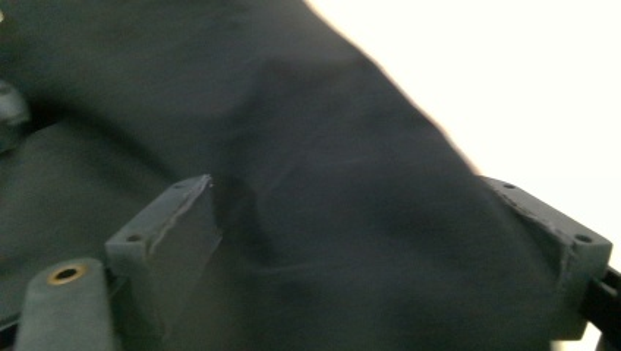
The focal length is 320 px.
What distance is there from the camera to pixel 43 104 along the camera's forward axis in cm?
17.8

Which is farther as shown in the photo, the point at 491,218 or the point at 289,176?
the point at 289,176

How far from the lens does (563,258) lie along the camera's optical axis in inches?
2.66

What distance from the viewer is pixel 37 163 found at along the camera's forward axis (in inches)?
6.33

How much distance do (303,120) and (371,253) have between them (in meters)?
0.078

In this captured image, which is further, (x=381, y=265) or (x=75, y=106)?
(x=75, y=106)

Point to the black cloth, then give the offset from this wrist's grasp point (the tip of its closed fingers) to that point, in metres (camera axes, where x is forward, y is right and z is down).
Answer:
[293, 160], offset (0.029, -0.016, -0.013)

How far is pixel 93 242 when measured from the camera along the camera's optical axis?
0.134 metres

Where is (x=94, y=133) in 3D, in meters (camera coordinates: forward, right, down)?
(0.169, -0.115, -0.022)

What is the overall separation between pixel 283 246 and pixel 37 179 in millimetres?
134

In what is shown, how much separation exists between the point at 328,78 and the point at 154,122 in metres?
0.092

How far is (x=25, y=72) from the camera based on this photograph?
18.2cm

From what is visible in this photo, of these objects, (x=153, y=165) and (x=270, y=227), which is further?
(x=153, y=165)

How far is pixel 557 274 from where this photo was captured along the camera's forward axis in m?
0.070

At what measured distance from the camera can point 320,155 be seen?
0.460 ft

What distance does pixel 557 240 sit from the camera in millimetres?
69

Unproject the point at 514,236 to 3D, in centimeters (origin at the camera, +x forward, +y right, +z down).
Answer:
(8.0, 5.2, 1.6)

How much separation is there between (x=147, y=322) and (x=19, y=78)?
195 millimetres
